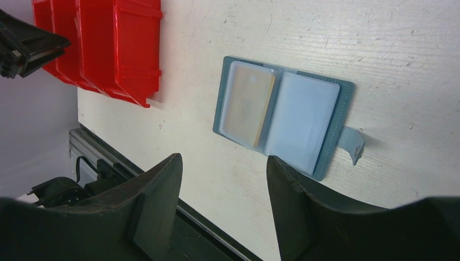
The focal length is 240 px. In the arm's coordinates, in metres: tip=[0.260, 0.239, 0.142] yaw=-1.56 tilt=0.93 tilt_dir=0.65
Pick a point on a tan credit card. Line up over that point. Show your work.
Tan credit card: at (246, 106)
Where the gripper would land: (303, 130)
Gap right in the image ≈ -0.068 m
Gap up in the image ≈ 0.024 m
Image right, in the arm's axes = (cos(yaw), sin(yaw)) = (cos(-1.56), sin(-1.56)) = (0.011, -1.000)
Image up, in the arm's axes = (-sin(yaw), cos(yaw)) = (1.000, 0.011)
Move = gap right * image right + gap up * image up = -0.068 * (0.011, -1.000) + 0.024 * (1.000, 0.011) = (0.023, 0.068) m
Goal = tip + move = (0.260, 0.239) + (0.023, 0.068) = (0.283, 0.307) m
Distance to move = sqrt(0.023^2 + 0.068^2) = 0.072 m
Lined up before moving (within 0.02 m)? 0.072 >= 0.02, so no
